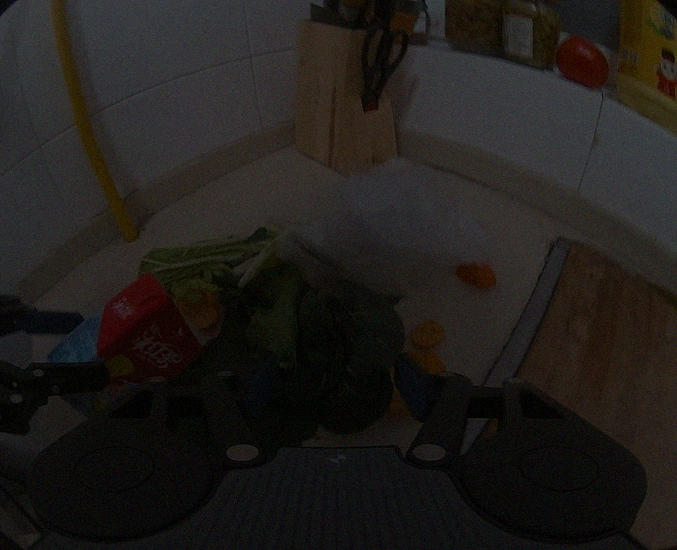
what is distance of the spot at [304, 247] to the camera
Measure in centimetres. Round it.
20 cm
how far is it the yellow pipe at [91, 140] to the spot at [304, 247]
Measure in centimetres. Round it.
31 cm
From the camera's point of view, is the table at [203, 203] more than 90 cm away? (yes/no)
no
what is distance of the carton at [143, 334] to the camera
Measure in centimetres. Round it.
17 cm
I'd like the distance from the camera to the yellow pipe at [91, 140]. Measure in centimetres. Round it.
26 cm
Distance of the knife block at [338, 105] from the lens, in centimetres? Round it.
33 cm
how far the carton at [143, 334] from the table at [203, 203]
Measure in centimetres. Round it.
26 cm
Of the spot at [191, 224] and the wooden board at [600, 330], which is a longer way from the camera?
the spot at [191, 224]
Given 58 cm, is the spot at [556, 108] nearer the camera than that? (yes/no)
yes
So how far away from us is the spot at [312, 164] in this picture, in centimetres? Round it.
43 cm
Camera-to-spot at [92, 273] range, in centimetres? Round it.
30 cm
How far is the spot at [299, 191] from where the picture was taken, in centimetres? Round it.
38 cm
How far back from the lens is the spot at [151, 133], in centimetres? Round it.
33 cm
